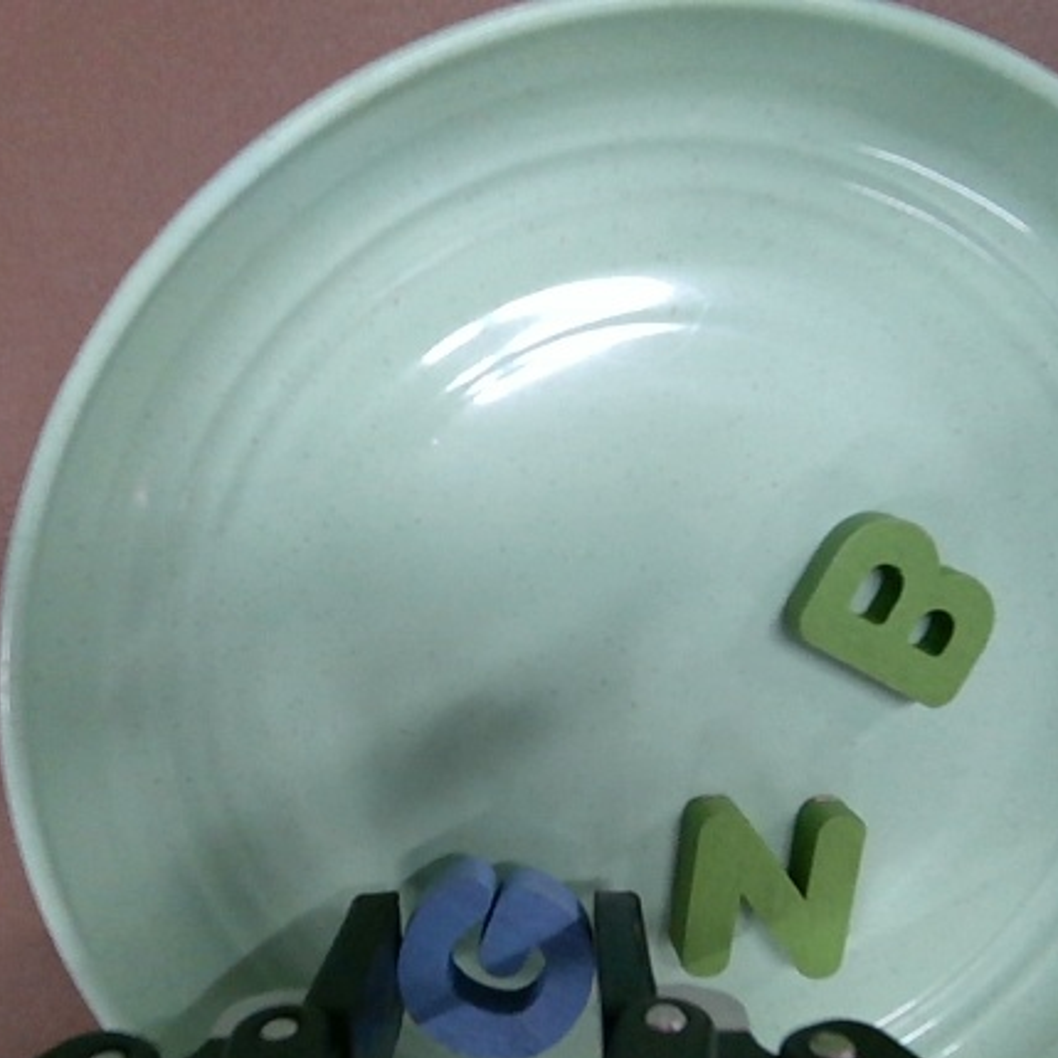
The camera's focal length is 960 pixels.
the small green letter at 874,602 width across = 3.2 centimeters
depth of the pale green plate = 15.0 centimeters
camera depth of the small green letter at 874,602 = 15.8 centimeters
